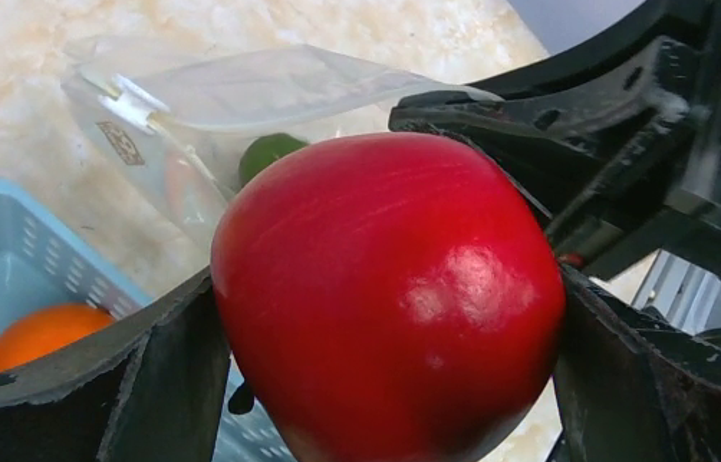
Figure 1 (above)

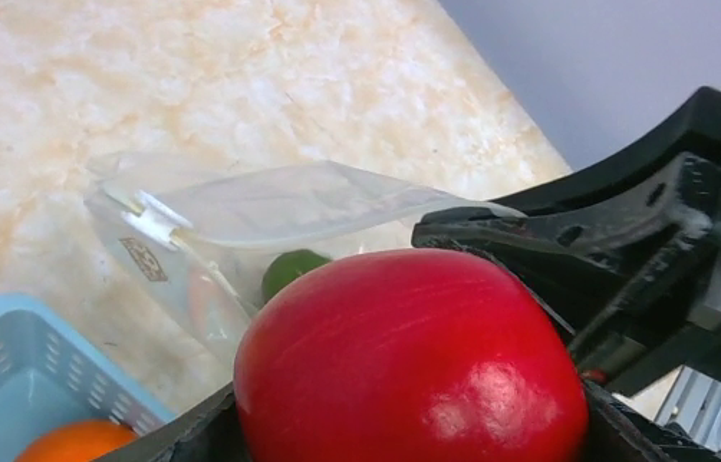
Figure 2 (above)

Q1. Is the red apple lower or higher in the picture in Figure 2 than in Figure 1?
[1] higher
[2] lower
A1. [2]

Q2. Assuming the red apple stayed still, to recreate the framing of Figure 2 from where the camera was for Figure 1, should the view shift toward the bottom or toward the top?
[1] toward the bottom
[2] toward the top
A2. [2]

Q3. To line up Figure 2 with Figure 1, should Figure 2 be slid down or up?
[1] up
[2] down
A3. [1]

